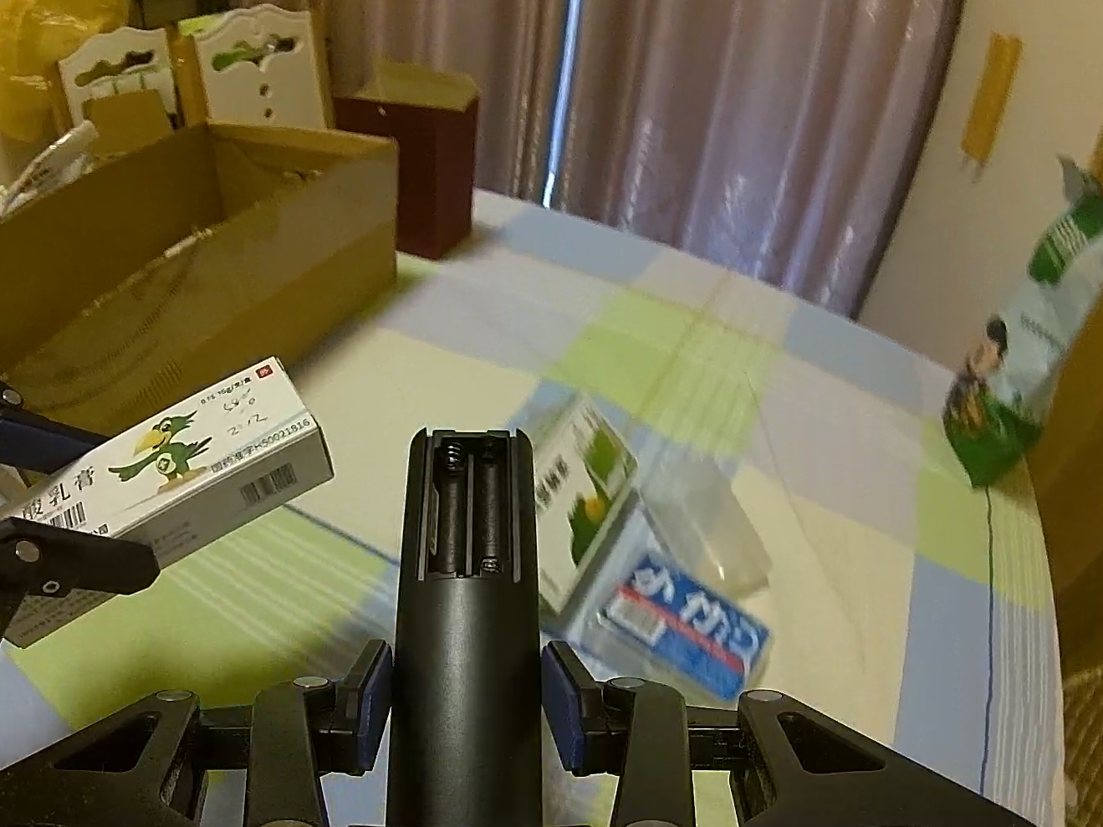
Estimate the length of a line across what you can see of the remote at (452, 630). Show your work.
Real span ≈ 3.5 cm
Edge pixels: (395, 630), (538, 630)
Span in the image = 538 − 395 = 143 px
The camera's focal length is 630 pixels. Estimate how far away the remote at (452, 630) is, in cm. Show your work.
Depth = focal length × real span / span in the image = 630 × 3.5 / 143 = 15.4 cm
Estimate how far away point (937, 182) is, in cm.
76.5
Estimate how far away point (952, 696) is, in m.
0.273
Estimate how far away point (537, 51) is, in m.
1.150
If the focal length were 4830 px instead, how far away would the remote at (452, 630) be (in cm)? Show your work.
Depth = focal length × real span / span in the image = 4830 × 3.5 / 143 = 118.2 cm
